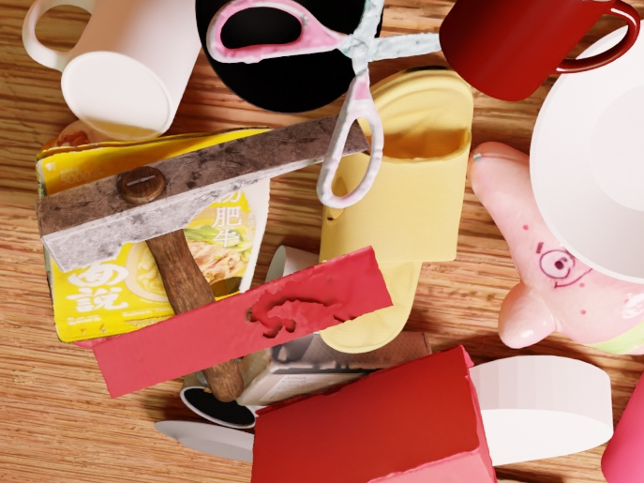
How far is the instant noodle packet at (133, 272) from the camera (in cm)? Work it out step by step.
Opposite edges: (38, 193), (270, 193)
True size across the line of sight: about 17.7 cm
Size in pixels = 270 - 38 = 232 px
Focal length: about 860 px
Distance = focal length * true size / size in pixels = 860 * 17.7 / 232 = 65.6 cm
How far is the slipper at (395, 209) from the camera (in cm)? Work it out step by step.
Opposite edges: (411, 67), (373, 350)
True size across the line of sight: about 21.6 cm
Size in pixels = sqrt((411 - 373)^2 + (350 - 67)^2) = 286 px
Distance = focal length * true size / size in pixels = 860 * 21.6 / 286 = 65.0 cm
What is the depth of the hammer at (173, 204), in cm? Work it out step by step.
Opposite edges: (41, 240), (367, 145)
True size across the line of sight: about 26.5 cm
Size in pixels = sqrt((367 - 41)^2 + (240 - 145)^2) = 340 px
Distance = focal length * true size / size in pixels = 860 * 26.5 / 340 = 67.0 cm
